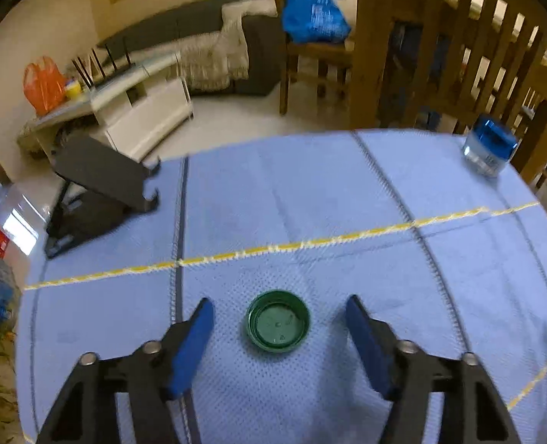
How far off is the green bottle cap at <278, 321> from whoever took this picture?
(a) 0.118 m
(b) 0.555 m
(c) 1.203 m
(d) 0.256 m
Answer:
a
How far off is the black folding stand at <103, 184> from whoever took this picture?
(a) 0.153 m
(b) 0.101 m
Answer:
a
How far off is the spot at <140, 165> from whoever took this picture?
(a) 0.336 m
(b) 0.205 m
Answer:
b
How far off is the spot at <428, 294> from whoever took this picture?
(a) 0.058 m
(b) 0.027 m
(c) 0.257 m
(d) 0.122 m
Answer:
d
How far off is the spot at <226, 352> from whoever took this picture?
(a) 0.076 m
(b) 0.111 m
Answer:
b
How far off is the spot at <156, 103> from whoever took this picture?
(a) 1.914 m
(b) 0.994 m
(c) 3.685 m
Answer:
b
